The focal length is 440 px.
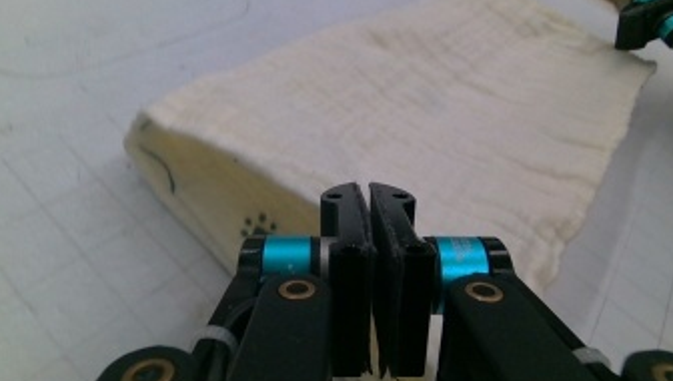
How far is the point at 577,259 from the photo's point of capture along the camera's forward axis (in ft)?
0.638

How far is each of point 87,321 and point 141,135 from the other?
0.196 feet

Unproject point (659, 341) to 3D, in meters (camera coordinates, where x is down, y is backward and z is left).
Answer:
(0.061, -0.177, -0.130)

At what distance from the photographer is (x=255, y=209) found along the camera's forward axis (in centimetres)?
12.6

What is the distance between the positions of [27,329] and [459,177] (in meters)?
0.163

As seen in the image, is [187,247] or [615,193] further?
[615,193]

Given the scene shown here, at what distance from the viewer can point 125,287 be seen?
0.426ft

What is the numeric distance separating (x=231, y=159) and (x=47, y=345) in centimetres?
7.1

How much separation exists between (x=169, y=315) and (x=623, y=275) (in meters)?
0.191

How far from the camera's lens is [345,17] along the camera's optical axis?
0.910 feet

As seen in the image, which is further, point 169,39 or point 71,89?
point 169,39

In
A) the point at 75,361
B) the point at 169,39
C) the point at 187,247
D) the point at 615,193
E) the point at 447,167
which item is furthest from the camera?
the point at 615,193

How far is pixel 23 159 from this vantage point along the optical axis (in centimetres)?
14.8

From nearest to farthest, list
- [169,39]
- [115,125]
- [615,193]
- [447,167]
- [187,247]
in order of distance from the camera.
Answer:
1. [187,247]
2. [115,125]
3. [447,167]
4. [169,39]
5. [615,193]

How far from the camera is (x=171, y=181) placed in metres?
0.144

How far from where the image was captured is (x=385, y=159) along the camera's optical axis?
188mm

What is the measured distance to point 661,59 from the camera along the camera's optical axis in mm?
387

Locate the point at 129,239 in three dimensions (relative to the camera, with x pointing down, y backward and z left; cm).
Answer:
(1.6, -14.0, 6.8)

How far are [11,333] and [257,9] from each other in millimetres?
207

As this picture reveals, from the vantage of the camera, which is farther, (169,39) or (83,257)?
(169,39)

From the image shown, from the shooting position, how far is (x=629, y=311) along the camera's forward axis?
0.600ft

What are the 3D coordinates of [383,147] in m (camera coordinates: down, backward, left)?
(-0.019, -0.193, -0.020)
